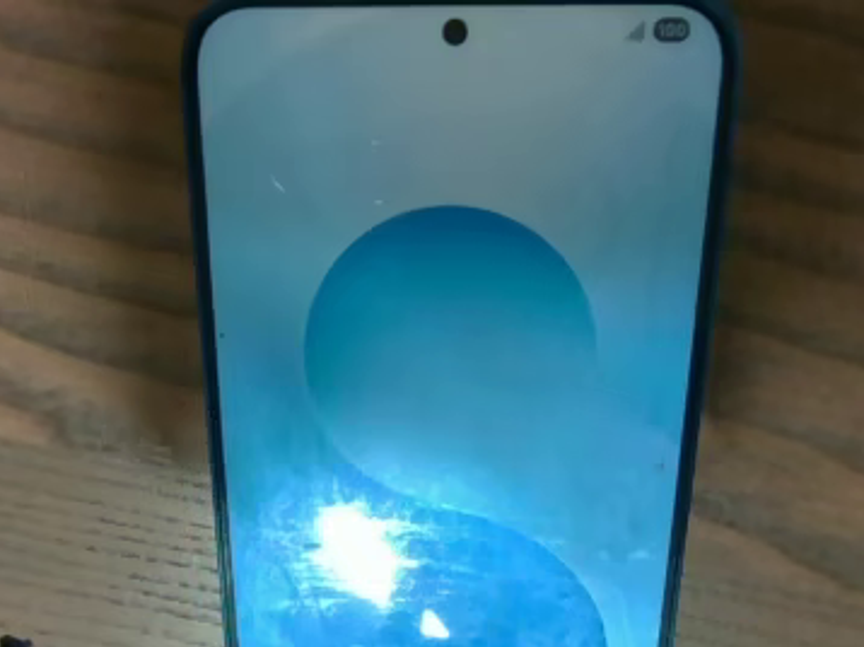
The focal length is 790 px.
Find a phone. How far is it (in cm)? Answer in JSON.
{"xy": [462, 155], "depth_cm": 10.8}
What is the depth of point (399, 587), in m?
0.129
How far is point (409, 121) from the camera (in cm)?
10.7
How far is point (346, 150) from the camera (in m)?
0.109
